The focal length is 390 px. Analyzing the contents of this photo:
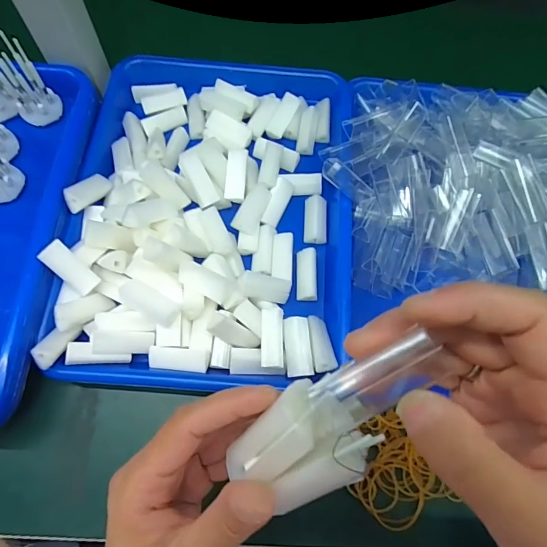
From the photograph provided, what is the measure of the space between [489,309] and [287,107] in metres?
0.330

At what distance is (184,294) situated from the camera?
30.7cm

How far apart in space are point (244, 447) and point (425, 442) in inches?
3.35

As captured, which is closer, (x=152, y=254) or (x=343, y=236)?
(x=152, y=254)

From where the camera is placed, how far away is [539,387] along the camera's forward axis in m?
0.132

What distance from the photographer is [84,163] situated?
35.4cm

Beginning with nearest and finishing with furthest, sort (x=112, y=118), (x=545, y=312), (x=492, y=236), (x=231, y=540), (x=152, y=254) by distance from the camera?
1. (x=545, y=312)
2. (x=231, y=540)
3. (x=152, y=254)
4. (x=492, y=236)
5. (x=112, y=118)

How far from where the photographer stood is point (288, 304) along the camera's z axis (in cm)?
33.7

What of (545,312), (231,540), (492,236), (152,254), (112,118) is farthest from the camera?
(112,118)

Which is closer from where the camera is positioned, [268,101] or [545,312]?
[545,312]

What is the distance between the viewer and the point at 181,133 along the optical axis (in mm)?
389

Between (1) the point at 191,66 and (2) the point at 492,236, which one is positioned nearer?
(2) the point at 492,236

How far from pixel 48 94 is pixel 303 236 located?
276mm

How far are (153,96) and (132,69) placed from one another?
3.4 centimetres

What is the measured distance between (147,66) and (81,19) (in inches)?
2.68

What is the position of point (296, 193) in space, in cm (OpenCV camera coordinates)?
(2.2, -7.7, 37.3)

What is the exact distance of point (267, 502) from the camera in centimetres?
15.8

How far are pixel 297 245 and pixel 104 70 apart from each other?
0.280 m

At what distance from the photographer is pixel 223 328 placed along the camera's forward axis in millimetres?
299

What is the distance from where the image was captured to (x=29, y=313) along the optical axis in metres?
0.290

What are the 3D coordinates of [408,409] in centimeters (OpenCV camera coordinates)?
(4.7, 4.8, 13.6)

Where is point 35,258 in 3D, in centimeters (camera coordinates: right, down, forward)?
(-18.2, -1.1, 29.6)

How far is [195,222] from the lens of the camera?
1.125ft
